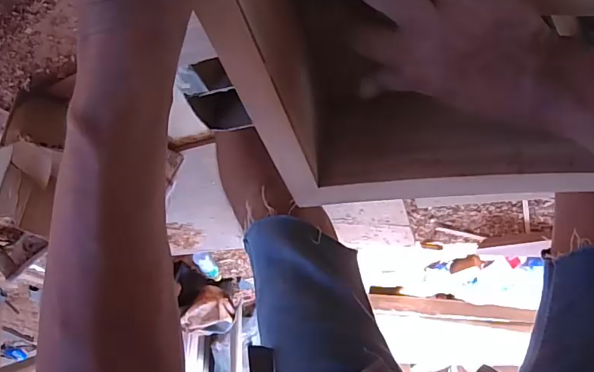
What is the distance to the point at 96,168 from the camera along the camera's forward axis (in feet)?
0.460

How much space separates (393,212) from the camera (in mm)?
1135

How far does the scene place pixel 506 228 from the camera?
45.48 inches

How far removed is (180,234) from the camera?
1.338 m

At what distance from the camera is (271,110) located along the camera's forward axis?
0.228 meters

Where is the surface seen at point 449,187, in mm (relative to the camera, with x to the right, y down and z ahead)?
(88, -1, 263)

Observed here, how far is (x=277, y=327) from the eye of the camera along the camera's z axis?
0.411 metres

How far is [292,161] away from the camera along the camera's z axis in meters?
0.259

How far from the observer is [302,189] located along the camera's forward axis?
0.275 meters

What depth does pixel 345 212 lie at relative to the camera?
1.170 meters
